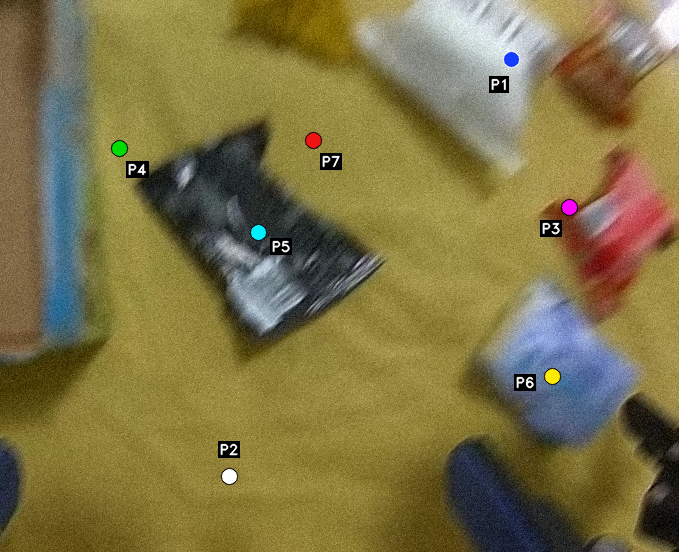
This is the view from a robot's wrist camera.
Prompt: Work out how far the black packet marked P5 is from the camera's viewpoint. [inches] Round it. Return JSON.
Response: {"estimate_in": 10}

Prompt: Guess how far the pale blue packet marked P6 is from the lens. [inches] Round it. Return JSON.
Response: {"estimate_in": 11}

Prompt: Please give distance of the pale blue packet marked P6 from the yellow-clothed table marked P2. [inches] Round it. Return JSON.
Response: {"estimate_in": 8}

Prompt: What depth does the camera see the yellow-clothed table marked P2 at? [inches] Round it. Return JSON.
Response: {"estimate_in": 10}

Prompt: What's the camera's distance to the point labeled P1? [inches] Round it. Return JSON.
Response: {"estimate_in": 12}

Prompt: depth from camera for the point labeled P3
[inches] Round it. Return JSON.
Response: {"estimate_in": 13}

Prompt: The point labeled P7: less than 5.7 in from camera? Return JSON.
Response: {"estimate": false}

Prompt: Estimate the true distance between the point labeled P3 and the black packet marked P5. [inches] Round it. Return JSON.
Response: {"estimate_in": 8}

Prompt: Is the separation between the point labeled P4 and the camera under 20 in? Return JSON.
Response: {"estimate": true}

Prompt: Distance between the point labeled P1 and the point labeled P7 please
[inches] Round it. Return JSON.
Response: {"estimate_in": 6}

